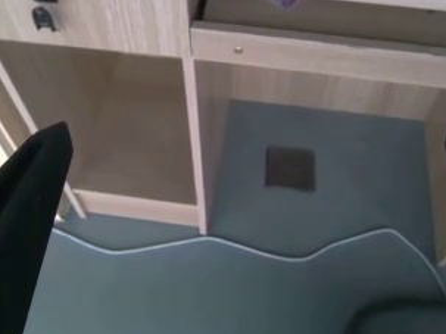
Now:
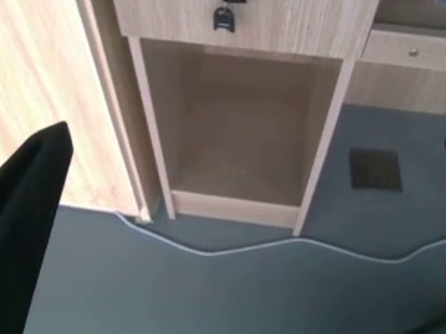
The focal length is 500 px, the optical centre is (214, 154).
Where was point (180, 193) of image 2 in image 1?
[83, 192]
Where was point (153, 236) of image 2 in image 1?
[65, 235]
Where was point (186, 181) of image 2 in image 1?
[89, 180]
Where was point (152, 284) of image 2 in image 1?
[56, 283]
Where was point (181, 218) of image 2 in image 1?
[92, 217]
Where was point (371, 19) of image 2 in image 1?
[187, 18]
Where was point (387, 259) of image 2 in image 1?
[292, 257]
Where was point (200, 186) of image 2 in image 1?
[102, 185]
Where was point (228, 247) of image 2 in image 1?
[136, 246]
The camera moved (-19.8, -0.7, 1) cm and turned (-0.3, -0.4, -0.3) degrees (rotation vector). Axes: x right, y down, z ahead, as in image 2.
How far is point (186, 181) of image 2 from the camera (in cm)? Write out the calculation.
Match in image 1: (89, 180)
Lens distortion: small
Corrected for the turn = (89, 180) rotated by (0.3, 0.4, 0.3) degrees = (93, 177)
Shift in x = 93 - 186 = -93 px
Pixels from centre = 93 - 214 = -121 px
Depth = (focal length × move right - pixels from centre × move ahead) / shift = (500 × (-19.8) - (-121) × 1) / (-93) = (-9900 - (-121)) / (-93) = -9779 / (-93) = 105.2 cm
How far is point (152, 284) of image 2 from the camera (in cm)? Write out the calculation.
Match in image 1: (56, 283)
Lens distortion: small
Corrected for the turn = (56, 283) rotated by (0.3, 0.4, 0.3) degrees = (59, 279)
Shift in x = 59 - 152 = -93 px
Pixels from centre = 59 - 214 = -155 px
Depth = (focal length × move right - pixels from centre × move ahead) / shift = (500 × (-19.8) - (-155) × 1) / (-93) = (-9900 - (-155)) / (-93) = -9745 / (-93) = 104.8 cm
